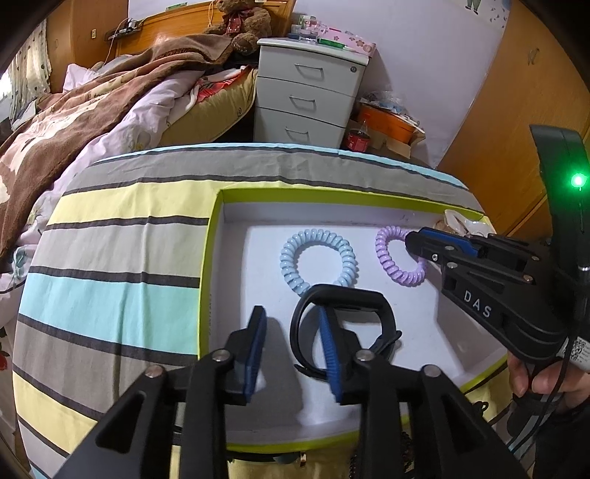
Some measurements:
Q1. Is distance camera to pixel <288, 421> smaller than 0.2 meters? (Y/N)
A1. Y

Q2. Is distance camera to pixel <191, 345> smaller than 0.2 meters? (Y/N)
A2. Y

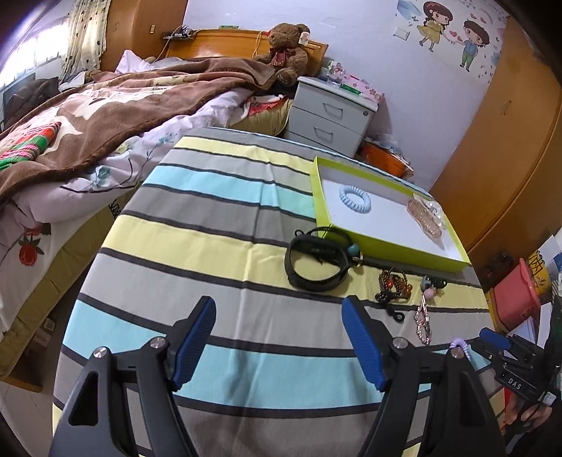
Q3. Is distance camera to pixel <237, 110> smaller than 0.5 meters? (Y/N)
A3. N

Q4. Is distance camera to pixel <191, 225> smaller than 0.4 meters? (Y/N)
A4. Y

